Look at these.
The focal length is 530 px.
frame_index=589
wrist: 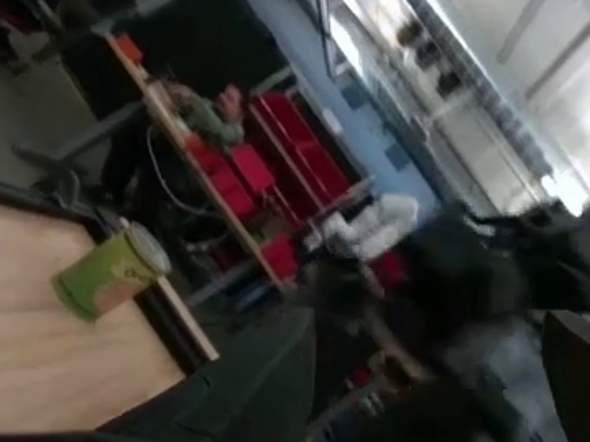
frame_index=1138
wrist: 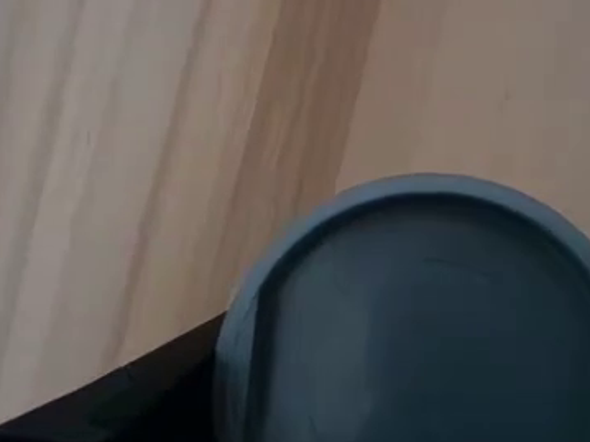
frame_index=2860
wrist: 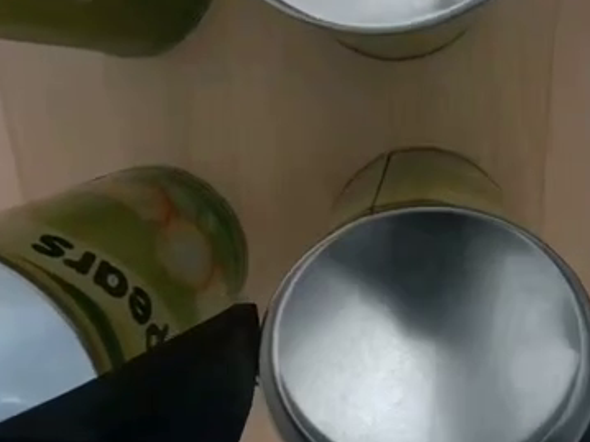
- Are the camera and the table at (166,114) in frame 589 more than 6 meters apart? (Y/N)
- N
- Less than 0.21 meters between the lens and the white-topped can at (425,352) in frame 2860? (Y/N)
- Y
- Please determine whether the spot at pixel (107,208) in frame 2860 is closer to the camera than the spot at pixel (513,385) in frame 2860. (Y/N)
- N
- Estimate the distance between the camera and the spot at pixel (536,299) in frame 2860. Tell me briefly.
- About 0.1 meters.
